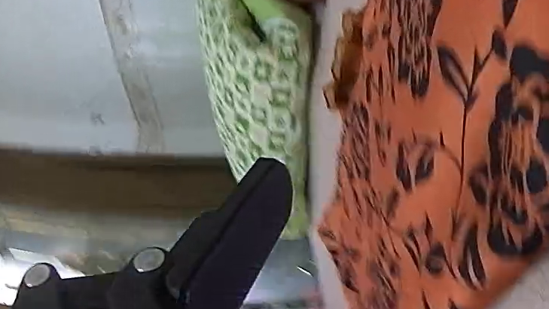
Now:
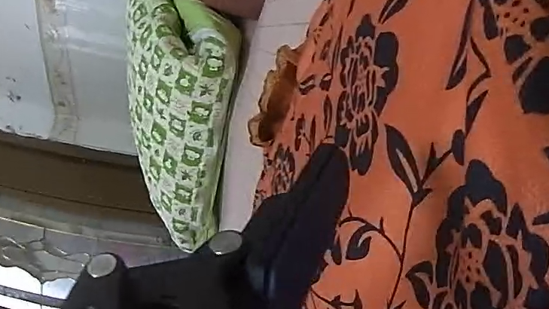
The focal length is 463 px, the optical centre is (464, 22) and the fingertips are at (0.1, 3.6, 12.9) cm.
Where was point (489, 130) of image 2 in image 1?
[534, 5]
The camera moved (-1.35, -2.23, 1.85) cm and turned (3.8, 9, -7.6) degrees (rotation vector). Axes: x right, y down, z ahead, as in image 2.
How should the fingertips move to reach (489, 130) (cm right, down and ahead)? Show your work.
Match in image 1: (534, 5)
Lens distortion: small
Without the rotation = (534, 5) rotated by (-3.8, -9, 7.6) degrees = (461, 40)
Shift in y = 40 - 130 = -90 px
Pixels from centre = 40 - 22 = 18 px
Depth = (focal length × move down - pixels from centre × move ahead) / shift = (463 × (-2.23) - 18 × 1.85) / (-90) = (-1032.49 - 33.3) / (-90) = -1065.79 / (-90) = 11.8 cm
Right of the camera = (x - centre x) × depth / focal length = (489 - 464) × 11.8 / 463 = 0.6 cm
Down from the camera = (y - centre y) × depth / focal length = (130 - 22) × 11.8 / 463 = 2.8 cm
Offset = (right, down, depth) - fingertips = (0.6, 2.8, 11.8) - (0.1, 3.6, 12.9) = (0.5, -0.8, -1.1) cm
Between the fingers? maybe
